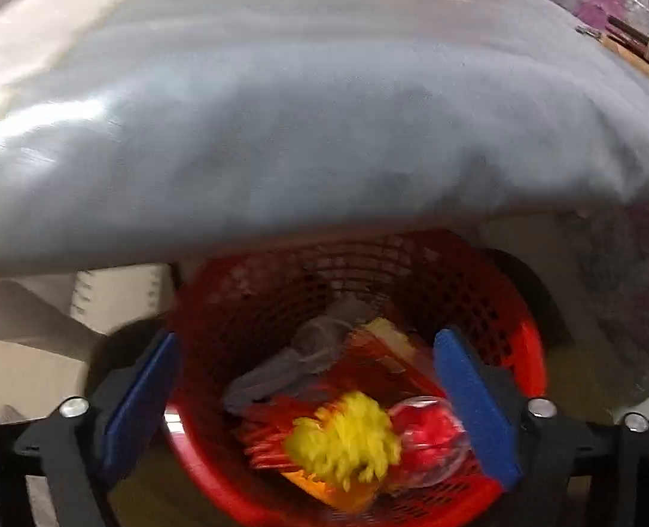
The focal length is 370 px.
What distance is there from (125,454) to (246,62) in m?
0.120

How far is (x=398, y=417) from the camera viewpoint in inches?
7.14

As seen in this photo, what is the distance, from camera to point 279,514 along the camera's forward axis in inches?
5.09

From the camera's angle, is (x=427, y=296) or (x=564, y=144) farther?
(x=427, y=296)

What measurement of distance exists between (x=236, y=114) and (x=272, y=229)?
1.45 inches

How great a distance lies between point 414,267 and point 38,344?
17.16 inches

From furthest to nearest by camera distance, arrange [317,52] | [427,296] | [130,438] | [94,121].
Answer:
[427,296] → [317,52] → [94,121] → [130,438]

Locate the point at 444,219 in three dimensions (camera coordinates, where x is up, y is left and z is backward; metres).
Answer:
(0.015, -0.043, -0.127)

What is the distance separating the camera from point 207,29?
136 mm

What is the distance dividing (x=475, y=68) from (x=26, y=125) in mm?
171

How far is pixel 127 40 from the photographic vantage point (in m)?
0.128

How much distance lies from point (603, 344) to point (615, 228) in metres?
0.230

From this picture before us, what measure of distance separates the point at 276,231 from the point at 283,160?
0.022 metres

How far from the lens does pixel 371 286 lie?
26.3 cm

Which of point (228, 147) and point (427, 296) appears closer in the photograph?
point (228, 147)

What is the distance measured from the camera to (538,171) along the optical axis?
12.7cm

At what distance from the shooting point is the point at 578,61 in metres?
0.187

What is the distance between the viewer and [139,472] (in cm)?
17.3

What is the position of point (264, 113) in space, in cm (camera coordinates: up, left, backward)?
(4.5, 1.8, -10.3)

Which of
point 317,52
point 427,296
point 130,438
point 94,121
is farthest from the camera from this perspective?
point 427,296

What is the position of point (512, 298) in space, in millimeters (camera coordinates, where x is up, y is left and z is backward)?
(-23, -112, -199)

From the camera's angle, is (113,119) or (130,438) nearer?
(130,438)

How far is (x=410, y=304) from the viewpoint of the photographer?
0.263 meters
